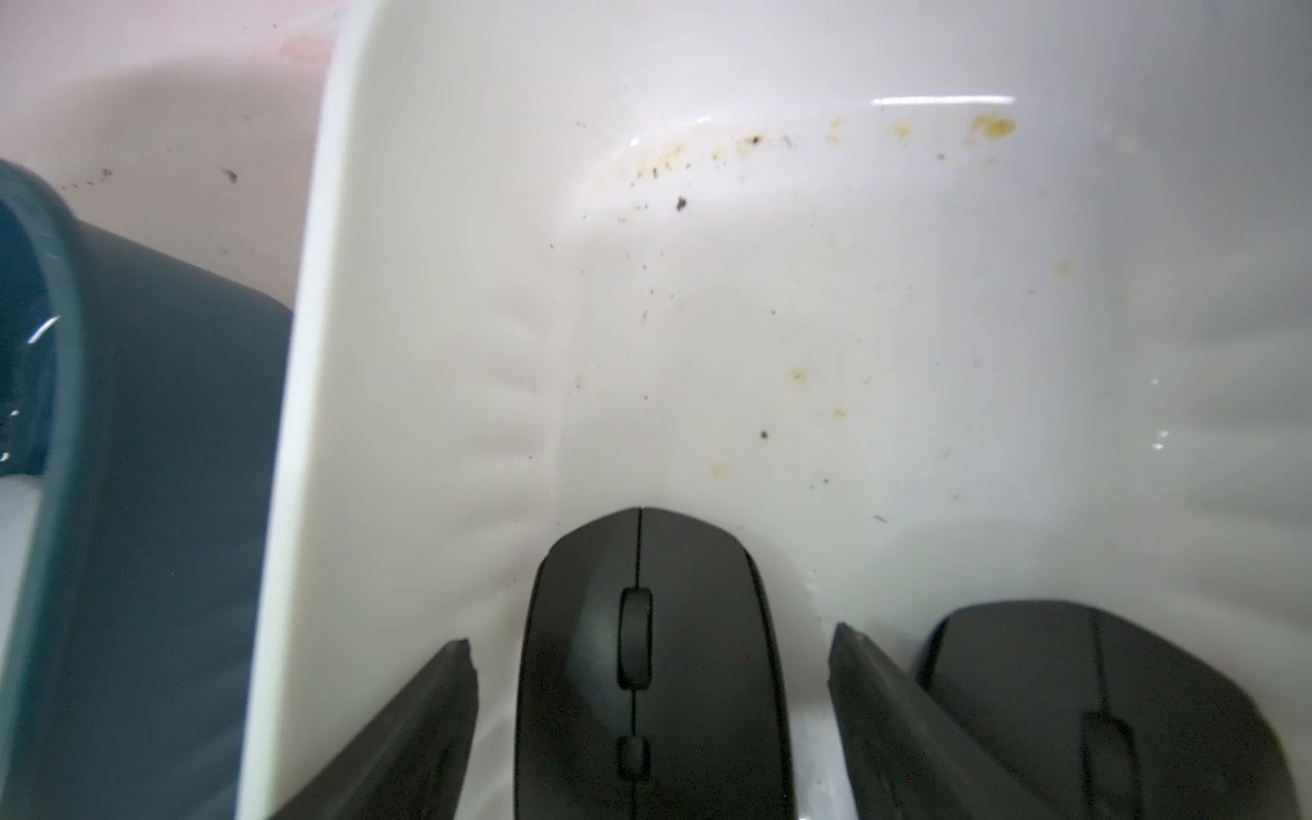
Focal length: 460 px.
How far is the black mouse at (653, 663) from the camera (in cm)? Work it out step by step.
True span ≈ 5.4 cm
Opposite edges: (520, 663), (777, 663)
Apparent span = 777 - 520 = 257 px
Distance = focal length × true span / apparent span = 460 × 5.4 / 257 = 9.7 cm
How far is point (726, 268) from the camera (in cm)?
11.8
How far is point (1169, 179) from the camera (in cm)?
9.4
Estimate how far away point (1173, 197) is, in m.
0.10
